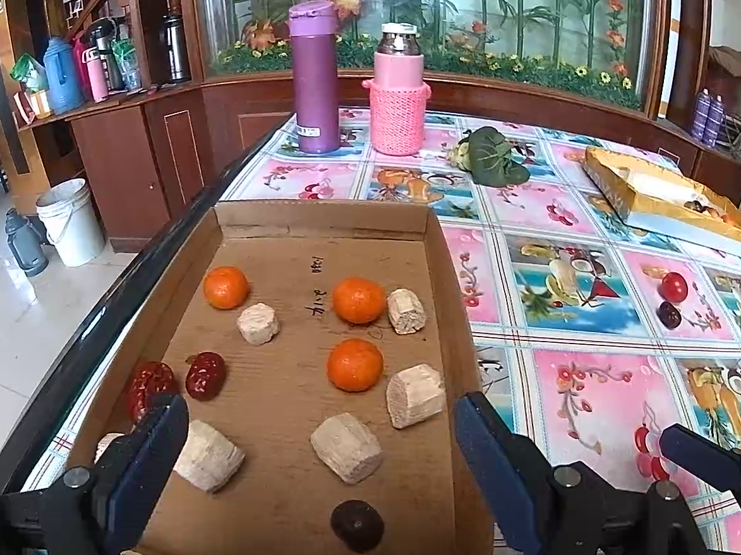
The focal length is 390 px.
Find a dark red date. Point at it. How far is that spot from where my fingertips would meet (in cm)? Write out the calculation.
Where the fingertips would meet: at (321, 389), depth: about 13.1 cm
Dark red date: at (206, 375), depth: about 22.3 cm
Forward = object depth - fingertip depth = 22.3 - 13.1 = 9.2 cm
Right of the fingertips: about -7.0 cm
Down from the fingertips: about 1.7 cm
Total distance = sqrt(forward^2 + right^2 + down^2) = sqrt(9.2^2 + (-7.0)^2 + 1.7^2) = 11.7 cm
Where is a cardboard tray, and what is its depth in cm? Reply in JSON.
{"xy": [262, 535], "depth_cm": 16.3}
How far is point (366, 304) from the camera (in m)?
0.254
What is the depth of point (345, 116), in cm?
63.5
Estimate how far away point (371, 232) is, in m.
0.350
